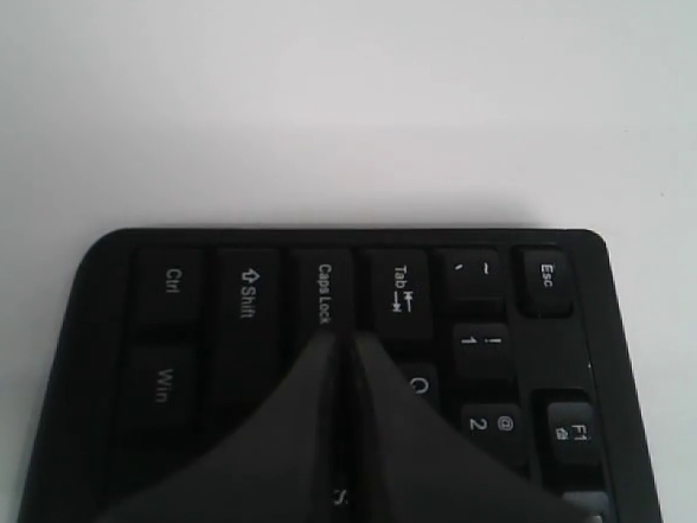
estimated depth of the surface at (334, 65): 191 mm
farther of the surface at (256, 307) and the surface at (421, 82): the surface at (421, 82)
Distance (the surface at (228, 362), the surface at (414, 201)): 76 mm
the surface at (414, 201) camera distance: 178 mm
the surface at (228, 362) depth estimate: 136 mm
the surface at (266, 268) distance from lens: 145 mm
the surface at (421, 82) ↔ the surface at (266, 268) distance: 90 mm
the surface at (601, 423) camera range: 141 mm
